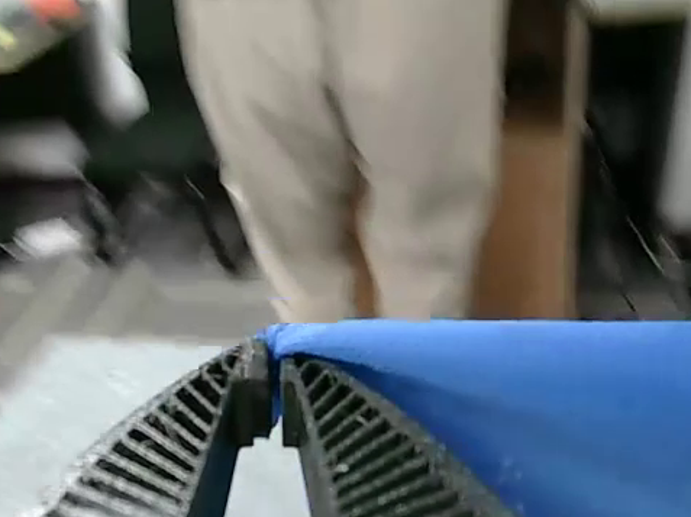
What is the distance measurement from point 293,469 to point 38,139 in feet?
5.891

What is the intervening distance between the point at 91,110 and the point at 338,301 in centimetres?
136.0

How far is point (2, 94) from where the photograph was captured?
1894 millimetres

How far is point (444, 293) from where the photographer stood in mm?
908

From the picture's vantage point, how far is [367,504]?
0.286 ft

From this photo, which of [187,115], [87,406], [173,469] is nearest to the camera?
[173,469]

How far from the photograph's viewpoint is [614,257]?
5.131ft

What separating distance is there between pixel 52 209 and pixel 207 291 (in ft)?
2.588

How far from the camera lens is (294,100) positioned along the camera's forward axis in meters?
0.750

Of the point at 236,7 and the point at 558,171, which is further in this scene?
the point at 558,171

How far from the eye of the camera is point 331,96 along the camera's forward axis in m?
0.754

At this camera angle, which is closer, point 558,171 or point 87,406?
point 87,406

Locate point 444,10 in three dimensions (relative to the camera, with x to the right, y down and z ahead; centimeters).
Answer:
(9.8, -24.7, 66.4)

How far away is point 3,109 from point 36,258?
462 millimetres

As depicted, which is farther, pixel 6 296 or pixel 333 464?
pixel 6 296

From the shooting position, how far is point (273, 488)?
0.531 meters

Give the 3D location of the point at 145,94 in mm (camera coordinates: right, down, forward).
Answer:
(-567, -464, 1831)

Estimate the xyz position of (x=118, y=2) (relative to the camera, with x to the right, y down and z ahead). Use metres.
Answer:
(-0.609, -0.687, 1.724)

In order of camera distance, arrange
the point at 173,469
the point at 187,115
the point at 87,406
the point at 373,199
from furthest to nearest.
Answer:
the point at 187,115 → the point at 373,199 → the point at 87,406 → the point at 173,469

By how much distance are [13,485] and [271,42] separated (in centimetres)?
50.1

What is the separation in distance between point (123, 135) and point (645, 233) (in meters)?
1.320

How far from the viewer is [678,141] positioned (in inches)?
56.52

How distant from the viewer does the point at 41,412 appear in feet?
2.089
